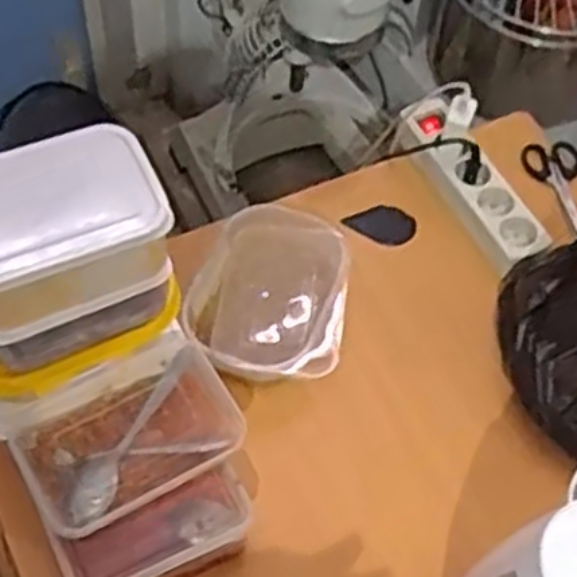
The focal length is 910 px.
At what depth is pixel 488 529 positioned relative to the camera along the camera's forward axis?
0.792 meters

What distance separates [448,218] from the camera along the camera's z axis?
996mm

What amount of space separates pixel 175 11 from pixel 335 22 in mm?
584

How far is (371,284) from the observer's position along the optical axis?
95.4 centimetres

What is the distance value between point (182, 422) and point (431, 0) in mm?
1218

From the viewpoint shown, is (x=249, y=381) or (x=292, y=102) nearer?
(x=249, y=381)

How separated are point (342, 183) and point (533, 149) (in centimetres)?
22.3

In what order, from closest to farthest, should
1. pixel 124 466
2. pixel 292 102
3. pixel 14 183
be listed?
pixel 14 183 → pixel 124 466 → pixel 292 102

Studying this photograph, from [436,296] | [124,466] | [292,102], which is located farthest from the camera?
[292,102]

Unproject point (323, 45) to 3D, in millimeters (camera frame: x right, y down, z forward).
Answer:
(51, -360, 1409)

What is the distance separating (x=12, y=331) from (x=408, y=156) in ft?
1.734

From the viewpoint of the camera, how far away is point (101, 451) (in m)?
0.724

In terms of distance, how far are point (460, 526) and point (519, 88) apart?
1099 mm

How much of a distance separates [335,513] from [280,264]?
0.815 feet

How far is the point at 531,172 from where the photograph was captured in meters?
1.059

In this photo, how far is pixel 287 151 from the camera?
186.2cm

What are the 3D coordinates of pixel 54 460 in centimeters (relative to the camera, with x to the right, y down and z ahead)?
(-18.8, 13.8, 71.4)

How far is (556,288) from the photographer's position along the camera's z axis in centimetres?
83.3

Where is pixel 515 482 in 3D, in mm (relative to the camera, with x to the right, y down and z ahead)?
(206, 176, 819)

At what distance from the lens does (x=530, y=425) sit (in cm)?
85.2

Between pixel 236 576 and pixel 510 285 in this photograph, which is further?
pixel 510 285

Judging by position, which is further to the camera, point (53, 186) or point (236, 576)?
point (236, 576)

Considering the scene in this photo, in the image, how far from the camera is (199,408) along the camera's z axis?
0.747 metres
